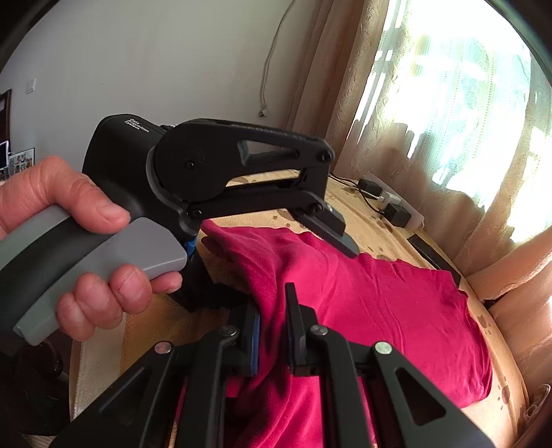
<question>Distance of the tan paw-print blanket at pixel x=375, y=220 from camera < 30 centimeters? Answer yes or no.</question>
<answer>no</answer>
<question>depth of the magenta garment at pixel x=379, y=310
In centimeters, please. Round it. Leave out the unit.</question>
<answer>22</answer>
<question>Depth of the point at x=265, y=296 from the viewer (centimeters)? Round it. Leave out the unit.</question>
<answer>11</answer>
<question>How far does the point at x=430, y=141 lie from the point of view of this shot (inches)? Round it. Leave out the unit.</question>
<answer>16</answer>
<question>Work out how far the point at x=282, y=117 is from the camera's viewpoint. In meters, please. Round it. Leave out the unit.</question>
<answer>1.01</answer>
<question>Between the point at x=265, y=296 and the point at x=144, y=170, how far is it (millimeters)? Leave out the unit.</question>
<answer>87</answer>
